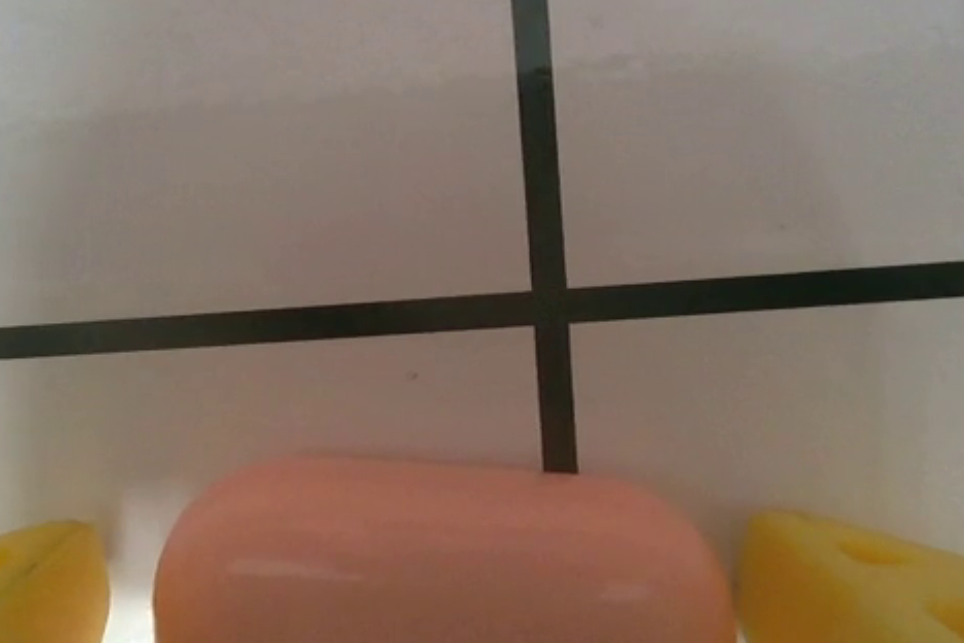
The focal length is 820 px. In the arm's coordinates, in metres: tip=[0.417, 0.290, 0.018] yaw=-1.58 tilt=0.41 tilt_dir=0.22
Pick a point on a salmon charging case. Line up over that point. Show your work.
Salmon charging case: at (433, 571)
Where the gripper would land: (419, 560)
Error right in the image ≈ 0.003 m
Error up in the image ≈ 0.005 m
Image right, in the arm's axes = (cos(yaw), sin(yaw)) = (cos(-1.58), sin(-1.58)) = (-0.009, -1.000)
Image up, in the arm's axes = (-sin(yaw), cos(yaw)) = (1.000, -0.009)
Move = error right · image right + error up · image up = 0.003 · (-0.009, -1.000) + 0.005 · (1.000, -0.009) = (0.005, -0.003) m
Goal = tip + move = (0.417, 0.290) + (0.005, -0.003) = (0.422, 0.287) m
Length of the move = √(0.005² + (-0.003)²) = 0.006 m
Lined up to begin with (within 0.02 m)? 0.006 < 0.02, so yes
